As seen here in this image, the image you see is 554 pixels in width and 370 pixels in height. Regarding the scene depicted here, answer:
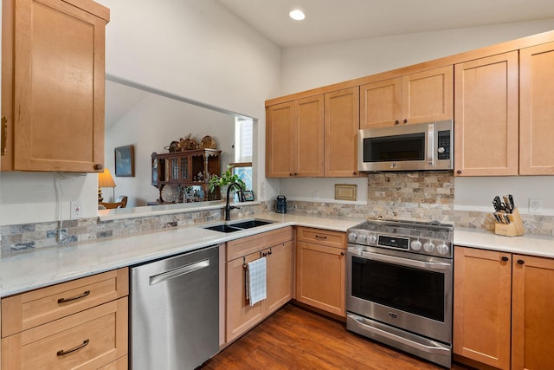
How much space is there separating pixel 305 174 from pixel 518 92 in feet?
6.24

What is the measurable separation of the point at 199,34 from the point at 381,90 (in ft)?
6.02

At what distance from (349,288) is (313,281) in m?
0.38

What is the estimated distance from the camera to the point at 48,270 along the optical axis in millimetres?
1208

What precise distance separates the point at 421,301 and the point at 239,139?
280 centimetres

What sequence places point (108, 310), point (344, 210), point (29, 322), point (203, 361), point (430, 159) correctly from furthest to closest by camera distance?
1. point (344, 210)
2. point (430, 159)
3. point (203, 361)
4. point (108, 310)
5. point (29, 322)

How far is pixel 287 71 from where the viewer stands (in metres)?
3.54

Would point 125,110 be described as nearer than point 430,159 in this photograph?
No

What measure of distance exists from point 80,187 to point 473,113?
2986 mm

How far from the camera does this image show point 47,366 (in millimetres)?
1136

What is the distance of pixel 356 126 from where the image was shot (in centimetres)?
263

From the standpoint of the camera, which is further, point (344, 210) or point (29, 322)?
point (344, 210)

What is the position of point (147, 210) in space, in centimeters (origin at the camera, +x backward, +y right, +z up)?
(-217, -109, -21)

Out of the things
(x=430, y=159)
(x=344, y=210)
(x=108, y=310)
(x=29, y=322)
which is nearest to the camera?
(x=29, y=322)

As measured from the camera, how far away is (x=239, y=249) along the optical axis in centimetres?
209

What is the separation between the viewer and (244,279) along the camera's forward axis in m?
2.15

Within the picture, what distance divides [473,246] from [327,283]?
1253mm

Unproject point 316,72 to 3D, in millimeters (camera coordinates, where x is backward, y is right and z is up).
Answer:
(-3301, 506, 1445)

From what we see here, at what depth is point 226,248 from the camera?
198cm

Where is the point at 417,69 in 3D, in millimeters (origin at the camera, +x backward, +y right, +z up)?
(-2283, 1250, 1023)

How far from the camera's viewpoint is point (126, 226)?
6.50ft

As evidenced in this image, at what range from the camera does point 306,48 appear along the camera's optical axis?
3365 mm

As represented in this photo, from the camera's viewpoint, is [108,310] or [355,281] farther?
[355,281]
